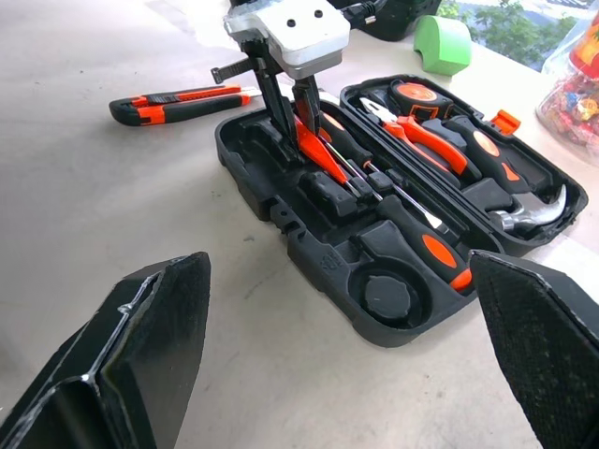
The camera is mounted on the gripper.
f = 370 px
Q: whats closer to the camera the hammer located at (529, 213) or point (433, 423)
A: point (433, 423)
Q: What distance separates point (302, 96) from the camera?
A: approximately 279 millimetres
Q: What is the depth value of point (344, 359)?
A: approximately 221 millimetres
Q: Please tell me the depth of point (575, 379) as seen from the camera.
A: approximately 62 millimetres
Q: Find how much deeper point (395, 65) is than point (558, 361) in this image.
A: approximately 432 millimetres
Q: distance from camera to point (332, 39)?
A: approximately 212 millimetres
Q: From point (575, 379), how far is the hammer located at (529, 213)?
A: approximately 280 millimetres
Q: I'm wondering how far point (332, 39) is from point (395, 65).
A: approximately 327 millimetres
